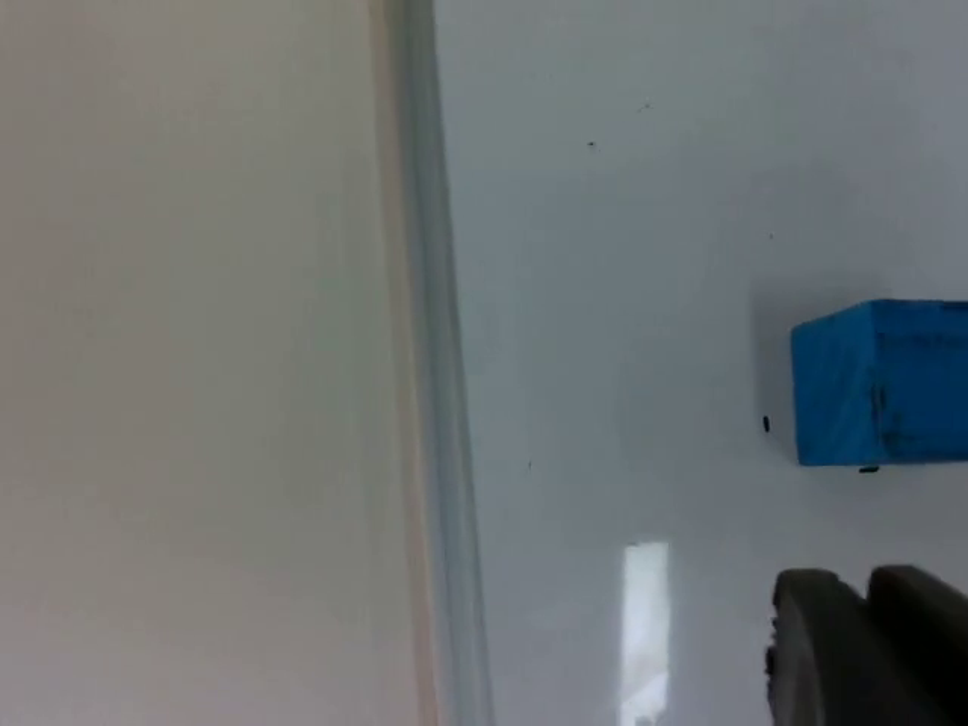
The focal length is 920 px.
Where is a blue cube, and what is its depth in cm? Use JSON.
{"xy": [881, 381], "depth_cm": 28.2}
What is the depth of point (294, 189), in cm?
31.2
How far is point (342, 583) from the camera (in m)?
0.292
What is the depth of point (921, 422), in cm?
28.0
